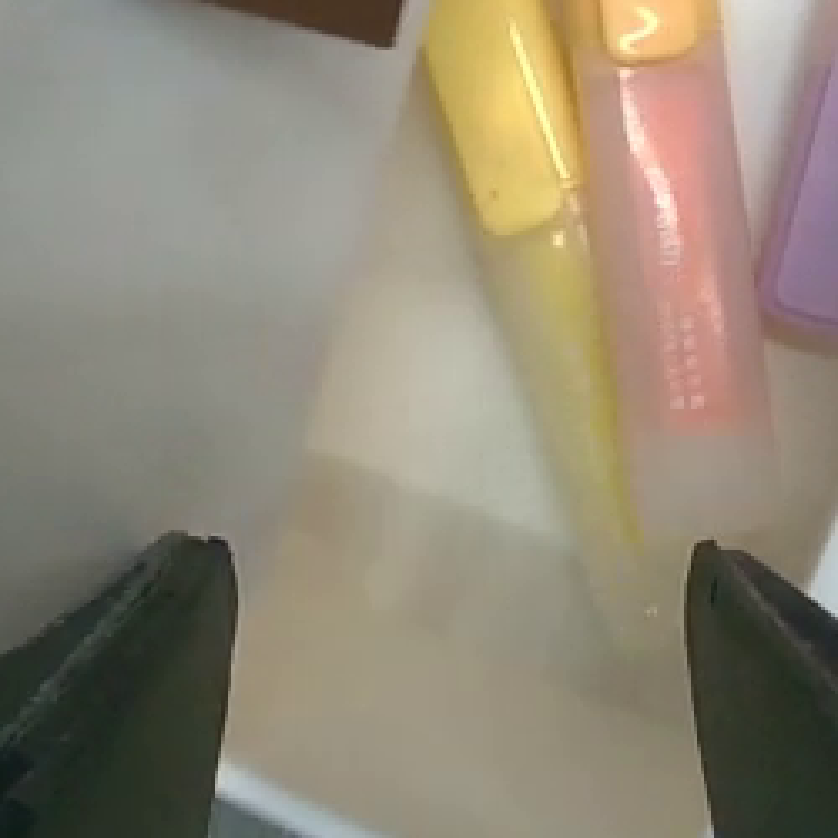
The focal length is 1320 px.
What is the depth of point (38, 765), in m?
0.082
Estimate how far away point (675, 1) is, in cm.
20.0
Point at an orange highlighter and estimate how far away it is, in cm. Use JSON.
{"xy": [641, 1], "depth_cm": 20.0}
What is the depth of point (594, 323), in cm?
22.0
